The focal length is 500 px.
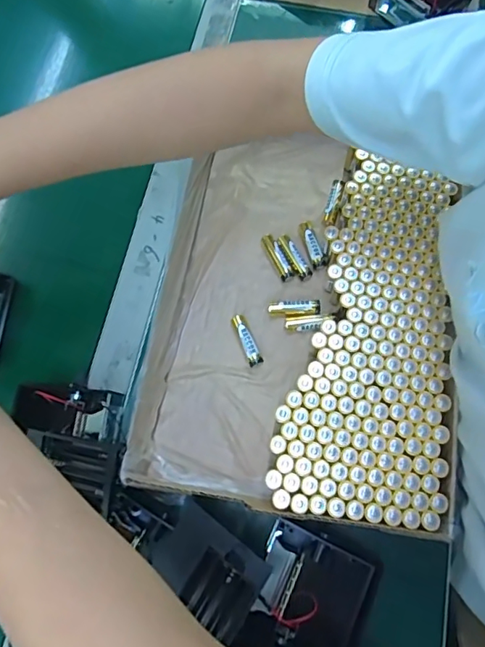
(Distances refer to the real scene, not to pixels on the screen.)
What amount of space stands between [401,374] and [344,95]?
230mm

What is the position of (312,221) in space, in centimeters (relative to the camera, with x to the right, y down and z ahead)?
(7.2, -10.6, 49.4)

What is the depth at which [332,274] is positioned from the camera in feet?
1.422

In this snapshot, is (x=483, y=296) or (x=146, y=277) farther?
(x=146, y=277)

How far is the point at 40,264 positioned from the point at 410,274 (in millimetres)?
372

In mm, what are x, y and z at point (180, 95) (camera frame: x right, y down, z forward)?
(-44, -164, 340)

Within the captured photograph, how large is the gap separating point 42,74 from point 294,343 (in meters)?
0.870

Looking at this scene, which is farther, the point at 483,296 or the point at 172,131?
the point at 172,131

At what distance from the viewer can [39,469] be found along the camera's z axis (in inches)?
13.81

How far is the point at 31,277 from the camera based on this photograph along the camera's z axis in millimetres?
523

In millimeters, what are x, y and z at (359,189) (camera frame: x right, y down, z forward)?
(112, -128, 450)

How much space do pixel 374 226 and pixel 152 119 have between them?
0.217 m

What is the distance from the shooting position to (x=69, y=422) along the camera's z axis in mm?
459

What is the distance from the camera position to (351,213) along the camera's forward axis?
445mm

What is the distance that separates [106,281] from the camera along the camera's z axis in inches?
21.83

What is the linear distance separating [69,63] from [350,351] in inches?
36.35

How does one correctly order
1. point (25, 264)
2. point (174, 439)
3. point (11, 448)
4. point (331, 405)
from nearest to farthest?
point (11, 448)
point (331, 405)
point (174, 439)
point (25, 264)

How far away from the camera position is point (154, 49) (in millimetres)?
1026

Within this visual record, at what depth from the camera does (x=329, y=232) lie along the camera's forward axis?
0.444m

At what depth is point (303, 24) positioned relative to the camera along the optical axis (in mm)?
555

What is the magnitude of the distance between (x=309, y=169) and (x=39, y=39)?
29.32 inches

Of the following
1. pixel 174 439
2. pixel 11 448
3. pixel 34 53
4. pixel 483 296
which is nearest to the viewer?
pixel 483 296

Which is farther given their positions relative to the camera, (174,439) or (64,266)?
(64,266)
